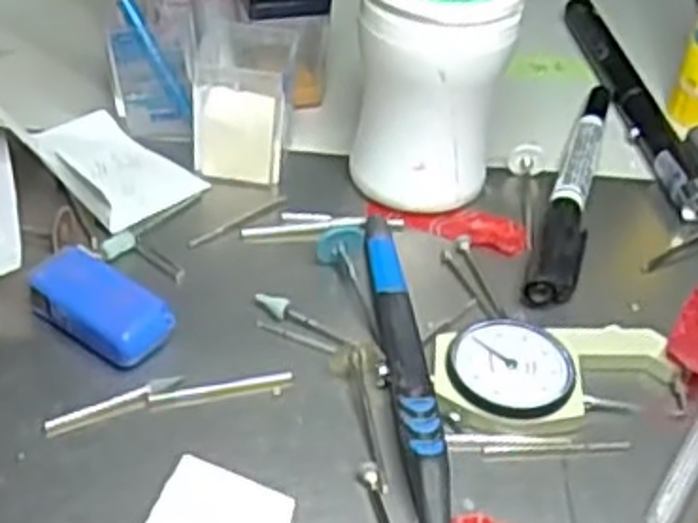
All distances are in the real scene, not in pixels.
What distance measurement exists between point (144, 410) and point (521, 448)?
0.109 meters

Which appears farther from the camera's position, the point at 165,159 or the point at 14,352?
the point at 165,159

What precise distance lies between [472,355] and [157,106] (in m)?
0.164

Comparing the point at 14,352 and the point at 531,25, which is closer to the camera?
the point at 14,352

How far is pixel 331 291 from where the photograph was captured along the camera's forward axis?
0.351 m

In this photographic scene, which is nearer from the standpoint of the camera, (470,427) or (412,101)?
(470,427)

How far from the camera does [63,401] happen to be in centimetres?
31.0

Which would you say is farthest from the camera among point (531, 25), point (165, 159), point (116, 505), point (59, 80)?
point (531, 25)

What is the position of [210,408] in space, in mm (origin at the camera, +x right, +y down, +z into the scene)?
(-41, 43, 312)

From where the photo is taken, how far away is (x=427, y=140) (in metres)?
0.367

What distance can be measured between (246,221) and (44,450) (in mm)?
116

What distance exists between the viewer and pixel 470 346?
0.325m

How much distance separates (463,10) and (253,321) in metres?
0.117

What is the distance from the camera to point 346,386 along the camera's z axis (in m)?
0.321

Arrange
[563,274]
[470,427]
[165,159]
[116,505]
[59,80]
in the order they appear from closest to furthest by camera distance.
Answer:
[116,505] → [470,427] → [563,274] → [165,159] → [59,80]

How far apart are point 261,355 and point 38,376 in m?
0.067

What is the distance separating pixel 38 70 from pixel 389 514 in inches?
10.00

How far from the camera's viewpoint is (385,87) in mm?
358

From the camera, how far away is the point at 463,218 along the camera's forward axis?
0.384m

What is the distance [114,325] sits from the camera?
316 millimetres

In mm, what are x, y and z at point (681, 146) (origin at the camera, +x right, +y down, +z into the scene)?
(125, -43, 410)

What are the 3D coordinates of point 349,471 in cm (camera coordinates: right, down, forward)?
(0.0, 5.8, 29.9)

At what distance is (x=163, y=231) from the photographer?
0.367 meters
